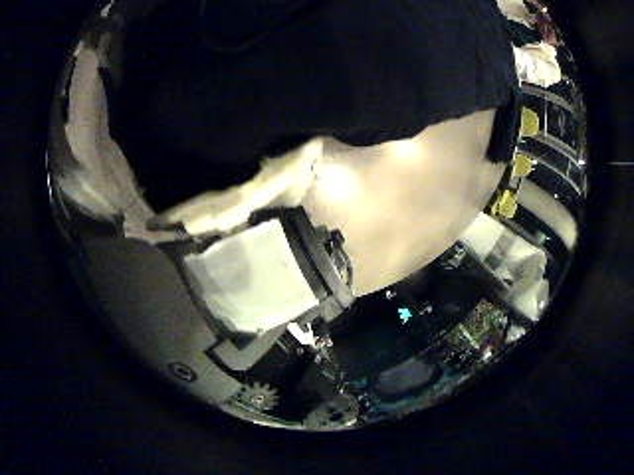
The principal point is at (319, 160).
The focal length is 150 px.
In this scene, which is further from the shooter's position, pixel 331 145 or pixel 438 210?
pixel 438 210

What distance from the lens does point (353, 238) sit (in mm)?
94

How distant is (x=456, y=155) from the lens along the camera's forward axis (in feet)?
0.32

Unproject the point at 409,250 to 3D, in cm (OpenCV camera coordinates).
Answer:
(9.0, 9.1, 12.1)

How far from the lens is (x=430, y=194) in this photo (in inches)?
4.02

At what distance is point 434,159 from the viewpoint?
0.301ft

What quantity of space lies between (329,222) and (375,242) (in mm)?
48

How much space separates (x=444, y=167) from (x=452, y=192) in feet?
0.14

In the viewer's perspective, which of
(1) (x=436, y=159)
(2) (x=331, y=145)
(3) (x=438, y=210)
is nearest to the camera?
(2) (x=331, y=145)

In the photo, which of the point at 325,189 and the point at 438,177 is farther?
the point at 438,177

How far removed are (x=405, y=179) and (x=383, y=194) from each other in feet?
0.06

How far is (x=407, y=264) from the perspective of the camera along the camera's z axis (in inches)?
5.21

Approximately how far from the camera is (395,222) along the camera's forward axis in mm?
100

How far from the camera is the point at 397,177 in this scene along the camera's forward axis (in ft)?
0.28

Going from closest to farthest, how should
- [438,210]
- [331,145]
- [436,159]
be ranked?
[331,145], [436,159], [438,210]

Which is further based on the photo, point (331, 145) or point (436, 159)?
point (436, 159)

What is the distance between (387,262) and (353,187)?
0.10 metres

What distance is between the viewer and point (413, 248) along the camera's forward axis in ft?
0.40

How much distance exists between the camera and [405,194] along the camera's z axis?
0.09 metres

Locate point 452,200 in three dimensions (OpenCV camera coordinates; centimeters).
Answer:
(13.7, 4.2, 11.7)

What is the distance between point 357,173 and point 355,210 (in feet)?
0.08

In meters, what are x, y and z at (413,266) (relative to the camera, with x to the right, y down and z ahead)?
(0.116, 0.131, 0.140)

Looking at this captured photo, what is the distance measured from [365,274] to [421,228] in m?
0.07
